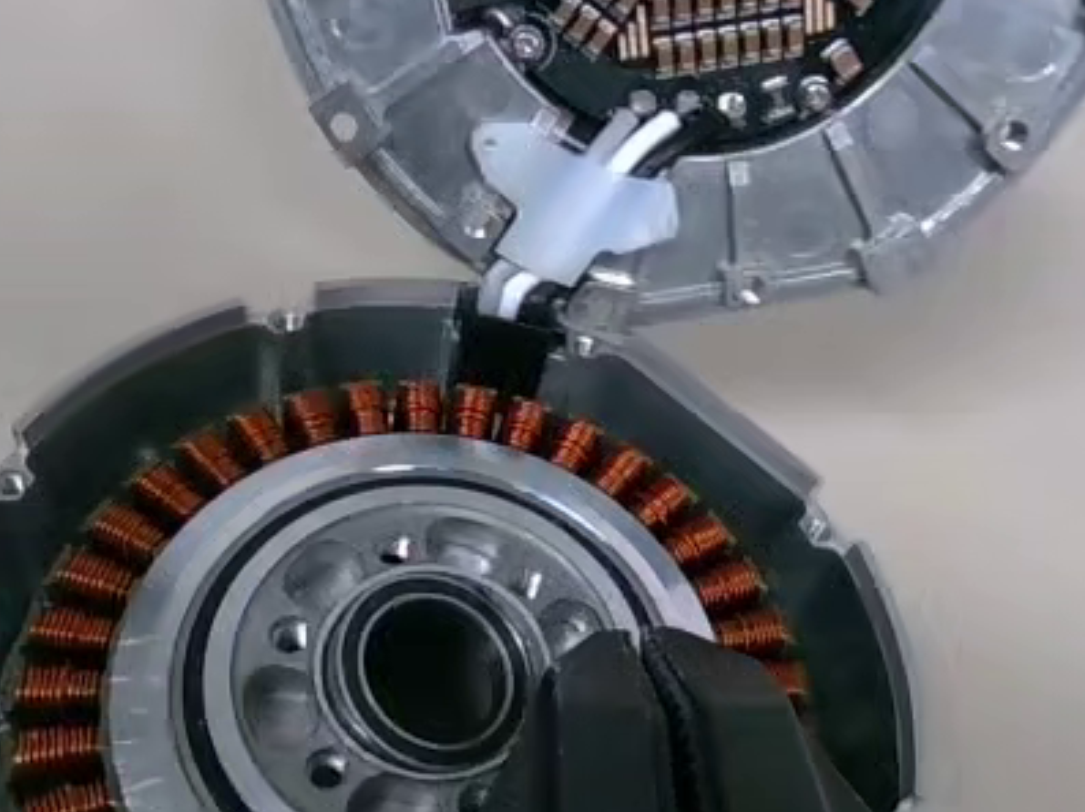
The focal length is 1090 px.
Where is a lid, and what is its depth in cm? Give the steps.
Pixel: (662, 105)
Edges: (312, 106), (1072, 106)
Apparent span = 1072 − 312 = 760 px
Physical span ≈ 8.0 cm
Distance from the camera = focal length × physical span / apparent span = 1090 × 8.0 / 760 = 11.5 cm
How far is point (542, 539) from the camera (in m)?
0.113
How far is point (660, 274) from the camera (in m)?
0.123
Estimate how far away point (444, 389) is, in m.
0.126
